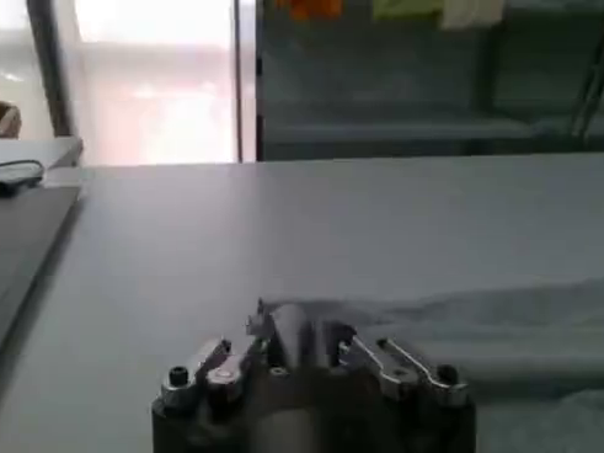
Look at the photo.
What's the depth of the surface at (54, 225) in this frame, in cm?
approx. 35.0 centimeters
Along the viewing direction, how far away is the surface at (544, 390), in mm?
approx. 218 millimeters
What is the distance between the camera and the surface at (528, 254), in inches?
approx. 14.6 inches
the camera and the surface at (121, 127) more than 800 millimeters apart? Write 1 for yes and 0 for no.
1
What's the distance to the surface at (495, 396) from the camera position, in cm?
approx. 21.4 centimeters
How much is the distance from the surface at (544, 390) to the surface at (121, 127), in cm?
approx. 169.1 centimeters
